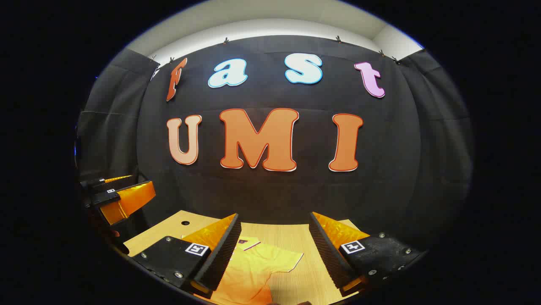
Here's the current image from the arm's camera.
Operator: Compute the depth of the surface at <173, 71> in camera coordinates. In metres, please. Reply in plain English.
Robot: It's roughly 0.570m from the lens.
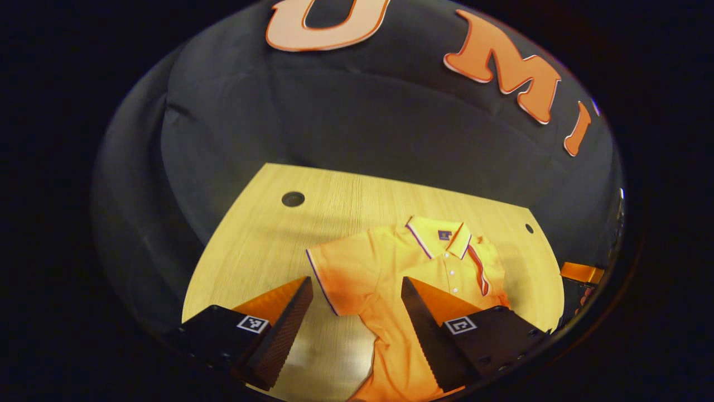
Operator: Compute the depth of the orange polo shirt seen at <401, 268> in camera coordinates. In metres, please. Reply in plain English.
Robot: It's roughly 0.301m from the lens.
